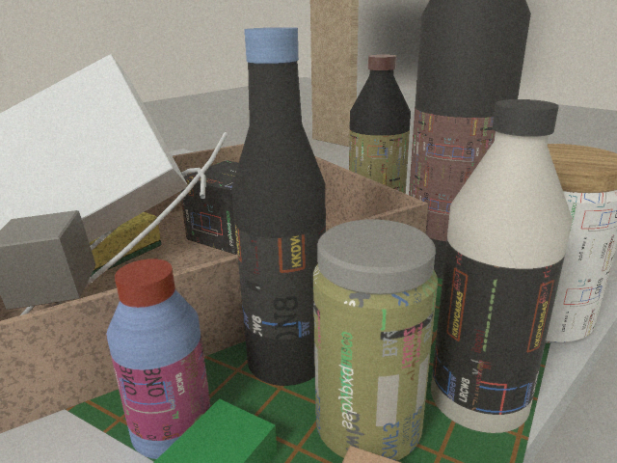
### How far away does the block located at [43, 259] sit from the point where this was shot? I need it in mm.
351 mm

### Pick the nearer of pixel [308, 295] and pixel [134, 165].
Pixel [308, 295]

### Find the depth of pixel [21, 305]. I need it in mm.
363 mm

